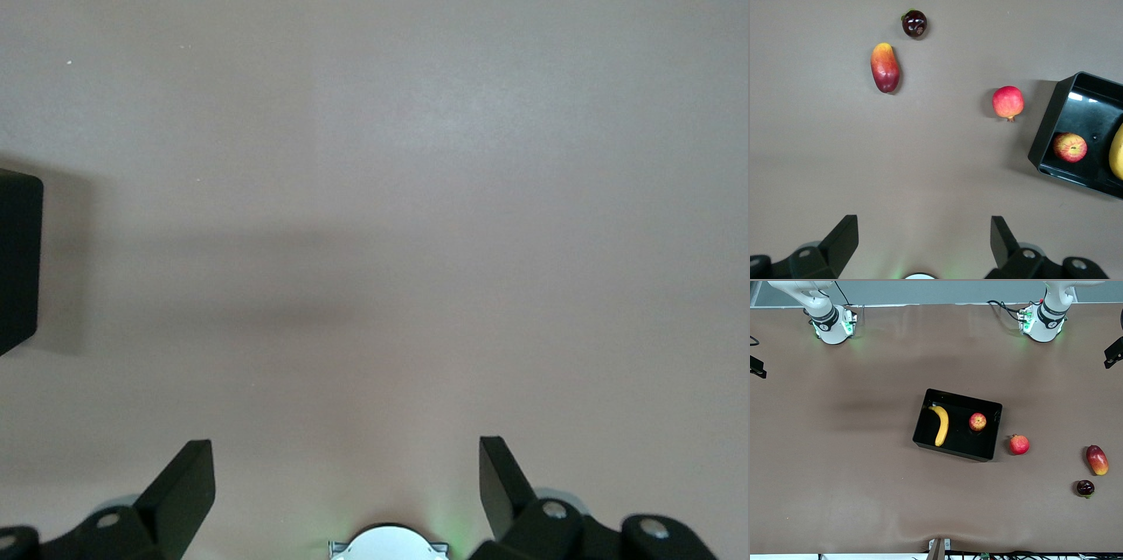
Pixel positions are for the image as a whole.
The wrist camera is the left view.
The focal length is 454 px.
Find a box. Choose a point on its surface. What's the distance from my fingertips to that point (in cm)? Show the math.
Where the fingertips would meet: at (347, 446), depth ≈ 16.4 cm
Box: at (14, 255), depth ≈ 54.3 cm
Ahead = object depth − fingertip depth = 54.3 − 16.4 = 37.9 cm
Right of the fingertips ≈ -42.8 cm
Down from the fingertips ≈ -9.1 cm
Distance = √(ahead² + right² + down²) = √(37.9² + (-42.8)² + (-9.1)²) = 57.9 cm
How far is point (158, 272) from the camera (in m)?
0.600
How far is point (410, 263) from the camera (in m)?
0.595
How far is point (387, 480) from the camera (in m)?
0.676
